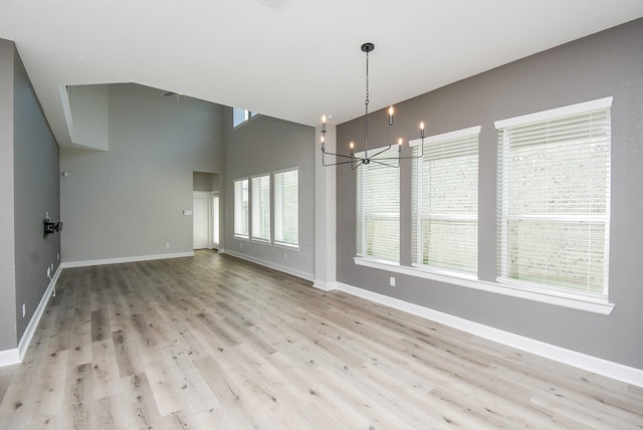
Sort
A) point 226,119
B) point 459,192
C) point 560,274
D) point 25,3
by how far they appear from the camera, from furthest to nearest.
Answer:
point 226,119 > point 459,192 > point 560,274 > point 25,3

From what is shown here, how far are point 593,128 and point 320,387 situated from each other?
3.16 metres

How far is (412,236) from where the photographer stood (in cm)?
388

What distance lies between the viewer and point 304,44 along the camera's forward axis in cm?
263

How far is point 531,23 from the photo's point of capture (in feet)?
7.73

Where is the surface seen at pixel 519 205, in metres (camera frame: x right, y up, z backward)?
(2.02, 0.10, -2.96)

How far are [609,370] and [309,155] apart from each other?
476 centimetres

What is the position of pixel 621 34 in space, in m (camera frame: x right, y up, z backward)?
(2.44, 1.47, -2.37)

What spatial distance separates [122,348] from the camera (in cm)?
288

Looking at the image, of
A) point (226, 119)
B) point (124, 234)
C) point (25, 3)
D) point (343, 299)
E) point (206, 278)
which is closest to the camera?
point (25, 3)

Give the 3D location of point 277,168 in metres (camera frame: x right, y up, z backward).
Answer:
(-0.98, 1.05, -6.52)

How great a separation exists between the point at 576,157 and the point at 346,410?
2882 millimetres

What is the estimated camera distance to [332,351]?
2848mm

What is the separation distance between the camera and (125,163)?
7527 millimetres

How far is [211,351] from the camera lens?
2.85m

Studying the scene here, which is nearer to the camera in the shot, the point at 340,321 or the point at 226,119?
the point at 340,321

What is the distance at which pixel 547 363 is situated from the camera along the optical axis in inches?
103

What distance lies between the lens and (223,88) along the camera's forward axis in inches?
139

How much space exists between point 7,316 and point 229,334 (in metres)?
1.91

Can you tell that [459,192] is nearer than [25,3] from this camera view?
No

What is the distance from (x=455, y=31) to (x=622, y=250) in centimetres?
225

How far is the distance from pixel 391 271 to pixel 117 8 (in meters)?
3.95

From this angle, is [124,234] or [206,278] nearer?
[206,278]
